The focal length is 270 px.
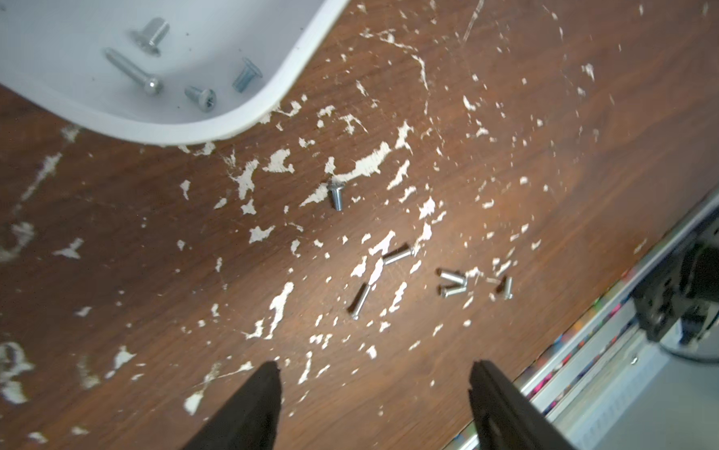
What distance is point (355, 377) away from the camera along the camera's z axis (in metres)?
0.191

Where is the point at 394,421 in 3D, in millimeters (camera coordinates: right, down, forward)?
(27, 138, 204)

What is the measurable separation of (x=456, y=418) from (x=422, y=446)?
35 millimetres

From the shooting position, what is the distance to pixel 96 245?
0.460ft

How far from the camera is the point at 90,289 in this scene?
141mm

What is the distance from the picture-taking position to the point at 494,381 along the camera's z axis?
0.080 m

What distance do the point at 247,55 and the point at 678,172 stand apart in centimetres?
45.0

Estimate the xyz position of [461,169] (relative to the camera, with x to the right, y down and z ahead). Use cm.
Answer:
(7.7, -3.9, 20.0)

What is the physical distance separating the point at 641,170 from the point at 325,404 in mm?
370

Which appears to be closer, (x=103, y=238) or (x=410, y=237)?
(x=103, y=238)

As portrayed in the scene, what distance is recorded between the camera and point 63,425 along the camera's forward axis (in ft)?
0.473

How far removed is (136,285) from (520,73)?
0.288 m

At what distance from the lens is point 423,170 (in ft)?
0.625

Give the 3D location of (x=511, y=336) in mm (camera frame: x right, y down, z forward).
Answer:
(134, 92, 234)

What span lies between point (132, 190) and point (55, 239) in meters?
0.038

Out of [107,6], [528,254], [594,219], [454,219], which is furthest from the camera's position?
[594,219]

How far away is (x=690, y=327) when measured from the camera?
32.4 centimetres

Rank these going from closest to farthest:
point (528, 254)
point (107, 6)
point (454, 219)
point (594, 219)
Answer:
1. point (107, 6)
2. point (454, 219)
3. point (528, 254)
4. point (594, 219)

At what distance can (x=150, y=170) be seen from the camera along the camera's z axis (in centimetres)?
14.4

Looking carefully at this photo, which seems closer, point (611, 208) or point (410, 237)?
point (410, 237)

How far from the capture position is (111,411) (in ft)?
0.491

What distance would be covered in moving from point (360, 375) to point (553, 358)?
0.198 m
